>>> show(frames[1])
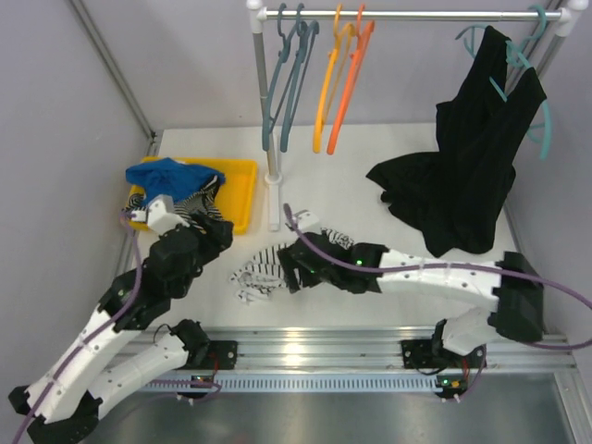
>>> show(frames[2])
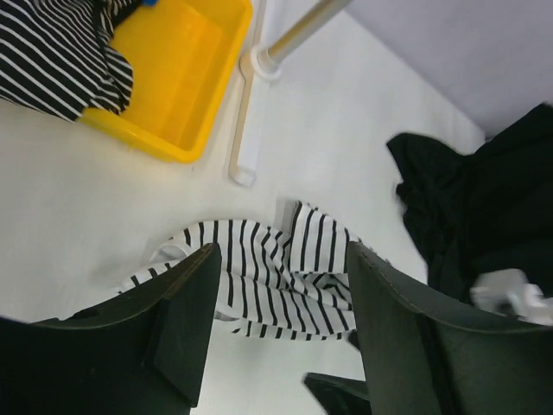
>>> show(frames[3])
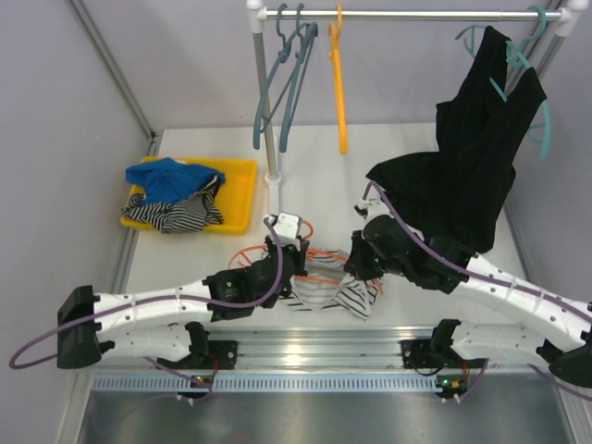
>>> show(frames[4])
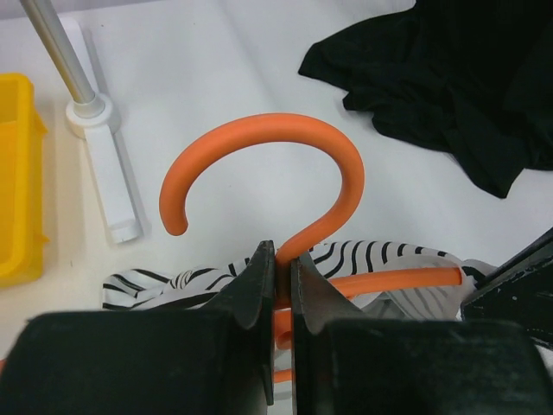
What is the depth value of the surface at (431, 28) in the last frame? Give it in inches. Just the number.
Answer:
21
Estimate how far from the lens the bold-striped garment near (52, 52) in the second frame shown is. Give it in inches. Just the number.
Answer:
10
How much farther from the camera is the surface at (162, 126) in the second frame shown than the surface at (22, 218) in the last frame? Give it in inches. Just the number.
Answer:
4
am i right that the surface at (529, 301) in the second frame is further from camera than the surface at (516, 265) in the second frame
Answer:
No
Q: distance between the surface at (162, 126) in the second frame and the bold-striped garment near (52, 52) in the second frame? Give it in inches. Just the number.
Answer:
6
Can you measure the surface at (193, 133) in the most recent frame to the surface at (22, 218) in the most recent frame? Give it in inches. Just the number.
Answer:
8
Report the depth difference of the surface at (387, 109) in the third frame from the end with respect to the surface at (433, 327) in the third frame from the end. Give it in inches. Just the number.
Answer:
24
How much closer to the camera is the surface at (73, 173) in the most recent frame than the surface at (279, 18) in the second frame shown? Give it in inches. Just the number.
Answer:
5
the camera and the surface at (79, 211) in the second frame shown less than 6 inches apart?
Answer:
No
